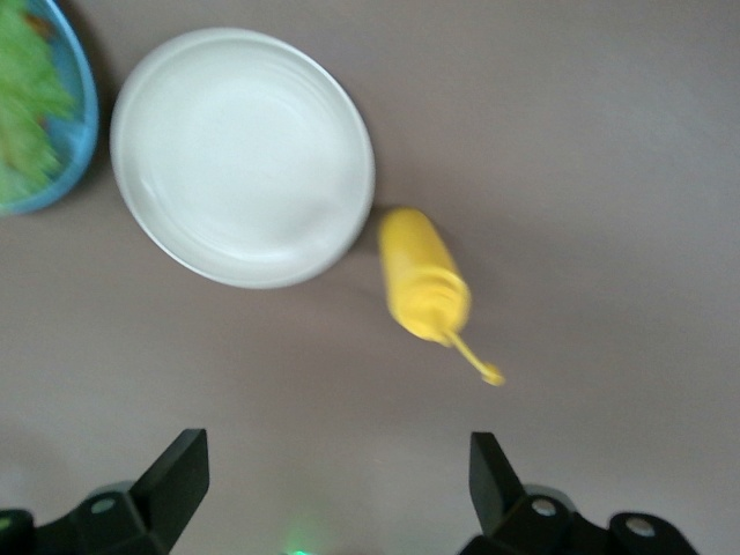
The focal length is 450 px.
Input: Under 20 cm from my fingertips to the blue plate at (73, 135)? (yes/no)
Output: No
